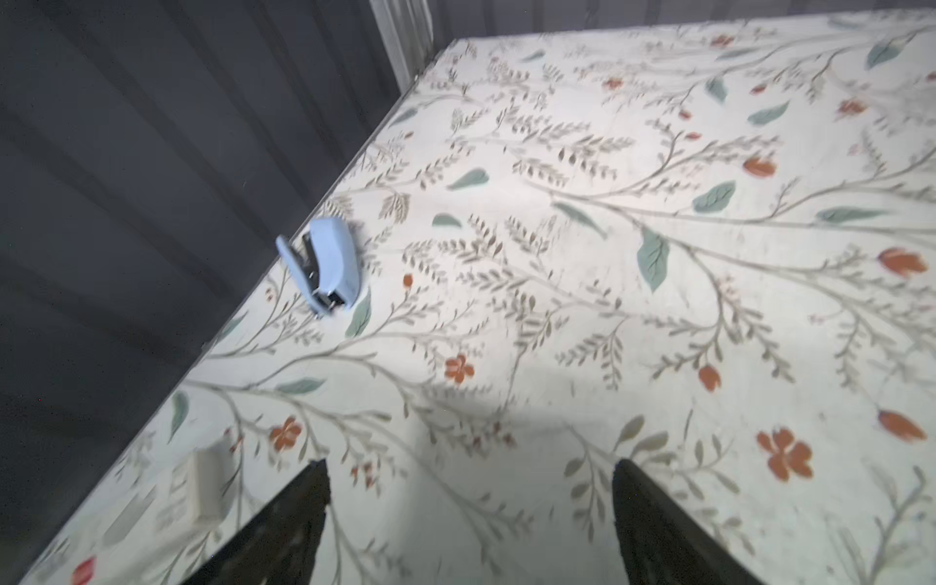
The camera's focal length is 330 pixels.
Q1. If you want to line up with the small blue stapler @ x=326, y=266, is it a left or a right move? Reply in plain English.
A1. From the hand's current position, the small blue stapler @ x=326, y=266 is to the left.

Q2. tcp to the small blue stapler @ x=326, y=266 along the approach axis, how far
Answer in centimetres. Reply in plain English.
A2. The forward distance from the fingertips along the gripper's axis to the small blue stapler @ x=326, y=266 is 10.9 centimetres.

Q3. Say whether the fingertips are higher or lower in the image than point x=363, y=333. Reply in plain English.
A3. In the image, the fingertips appear lower than point x=363, y=333.

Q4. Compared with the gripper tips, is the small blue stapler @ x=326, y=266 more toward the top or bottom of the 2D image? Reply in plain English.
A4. The small blue stapler @ x=326, y=266 is closer to the top edge than the gripper tips.

